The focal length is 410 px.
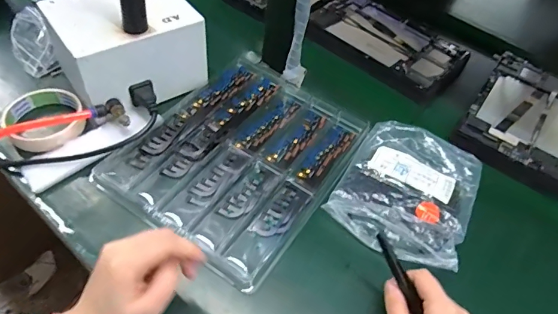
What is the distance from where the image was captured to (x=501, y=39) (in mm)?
1282

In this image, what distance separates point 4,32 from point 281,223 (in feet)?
1.70

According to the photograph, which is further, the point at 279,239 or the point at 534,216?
the point at 534,216

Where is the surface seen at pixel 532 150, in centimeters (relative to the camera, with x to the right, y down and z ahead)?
(32.8, -0.9, 52.5)

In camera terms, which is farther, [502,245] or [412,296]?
[502,245]

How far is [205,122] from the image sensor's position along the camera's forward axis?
0.51 meters

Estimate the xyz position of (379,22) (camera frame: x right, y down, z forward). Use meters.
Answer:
(0.172, -0.229, 0.693)

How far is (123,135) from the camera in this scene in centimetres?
48.2

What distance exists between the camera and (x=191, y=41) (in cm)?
50.3

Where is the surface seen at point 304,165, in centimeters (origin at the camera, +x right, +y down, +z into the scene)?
(3.1, 1.0, 48.8)

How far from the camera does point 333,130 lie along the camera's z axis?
0.53m

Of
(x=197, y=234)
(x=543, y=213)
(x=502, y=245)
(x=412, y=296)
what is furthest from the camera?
(x=543, y=213)

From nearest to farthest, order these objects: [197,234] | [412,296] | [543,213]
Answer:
1. [412,296]
2. [197,234]
3. [543,213]

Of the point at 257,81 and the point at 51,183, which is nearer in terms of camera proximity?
the point at 51,183

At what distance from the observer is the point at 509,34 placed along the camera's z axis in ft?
4.11

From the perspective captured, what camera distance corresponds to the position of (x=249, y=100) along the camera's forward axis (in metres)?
0.54

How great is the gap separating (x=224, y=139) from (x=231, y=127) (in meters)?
0.02

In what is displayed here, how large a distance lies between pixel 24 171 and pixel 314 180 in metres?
0.32

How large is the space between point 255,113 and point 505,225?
333mm

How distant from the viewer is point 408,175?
1.579ft

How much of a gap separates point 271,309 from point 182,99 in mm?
286

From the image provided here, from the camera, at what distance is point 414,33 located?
69.0 cm

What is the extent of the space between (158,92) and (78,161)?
0.13m
